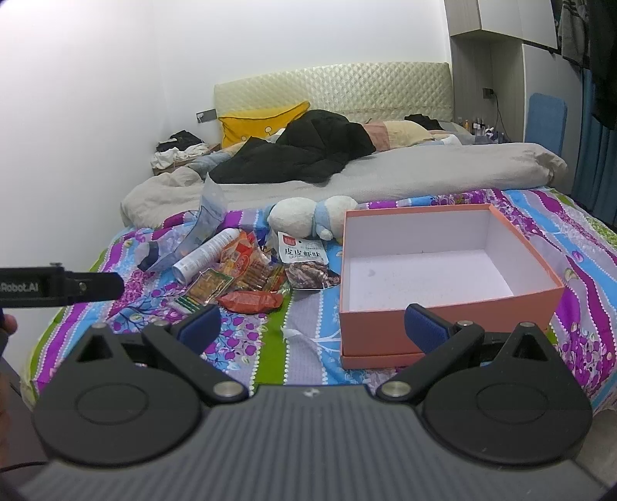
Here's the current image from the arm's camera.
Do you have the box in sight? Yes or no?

yes

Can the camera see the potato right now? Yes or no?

no

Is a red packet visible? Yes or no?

yes

